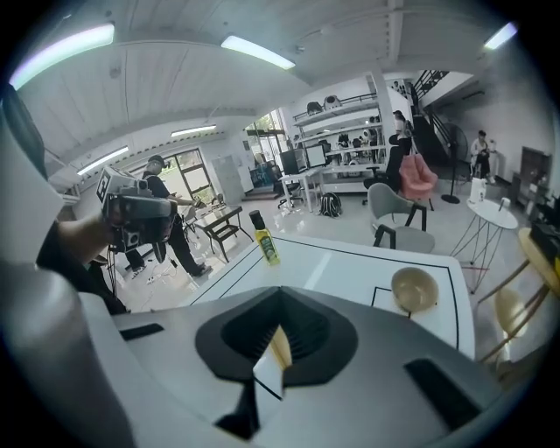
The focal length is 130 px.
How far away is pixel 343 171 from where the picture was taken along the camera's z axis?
8.192ft

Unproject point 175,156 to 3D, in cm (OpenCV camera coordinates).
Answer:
(-355.1, -222.5, 355.2)

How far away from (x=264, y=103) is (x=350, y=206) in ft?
11.299

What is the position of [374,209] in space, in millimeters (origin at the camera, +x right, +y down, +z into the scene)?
(693, -84, 840)

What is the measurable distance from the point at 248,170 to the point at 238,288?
5361 millimetres

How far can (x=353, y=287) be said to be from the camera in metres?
0.301

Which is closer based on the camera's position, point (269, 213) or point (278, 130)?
point (269, 213)

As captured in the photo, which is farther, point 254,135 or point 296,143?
point 254,135

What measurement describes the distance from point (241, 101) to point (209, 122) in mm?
1262

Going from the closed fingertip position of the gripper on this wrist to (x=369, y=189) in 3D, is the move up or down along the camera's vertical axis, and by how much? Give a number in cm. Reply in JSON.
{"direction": "up", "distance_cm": 29.3}

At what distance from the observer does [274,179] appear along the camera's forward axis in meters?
3.144

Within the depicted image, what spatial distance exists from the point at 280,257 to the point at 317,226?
169.8 cm

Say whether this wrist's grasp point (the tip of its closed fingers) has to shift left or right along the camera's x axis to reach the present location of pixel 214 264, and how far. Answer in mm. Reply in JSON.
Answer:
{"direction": "left", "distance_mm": 1015}

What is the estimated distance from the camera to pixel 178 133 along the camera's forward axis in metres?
2.120

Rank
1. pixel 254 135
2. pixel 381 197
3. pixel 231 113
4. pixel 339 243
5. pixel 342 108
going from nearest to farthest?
pixel 339 243 → pixel 381 197 → pixel 342 108 → pixel 231 113 → pixel 254 135

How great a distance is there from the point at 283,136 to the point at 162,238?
5946 millimetres

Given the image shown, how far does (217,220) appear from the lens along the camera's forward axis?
1.619m

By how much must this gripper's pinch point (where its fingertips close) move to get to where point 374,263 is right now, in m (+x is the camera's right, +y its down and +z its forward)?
(0.291, 0.075, 0.228)

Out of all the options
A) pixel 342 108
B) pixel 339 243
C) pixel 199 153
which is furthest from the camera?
pixel 199 153

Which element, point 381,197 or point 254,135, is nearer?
point 381,197

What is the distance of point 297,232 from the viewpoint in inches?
82.13

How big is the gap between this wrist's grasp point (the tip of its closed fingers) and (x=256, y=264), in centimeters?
41.0

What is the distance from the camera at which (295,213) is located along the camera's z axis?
107.97 inches

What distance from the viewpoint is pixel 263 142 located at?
4737 mm

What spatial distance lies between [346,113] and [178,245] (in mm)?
3840

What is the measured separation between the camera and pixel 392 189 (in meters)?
1.672

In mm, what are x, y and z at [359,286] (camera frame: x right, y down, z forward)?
(211, 173, 296)
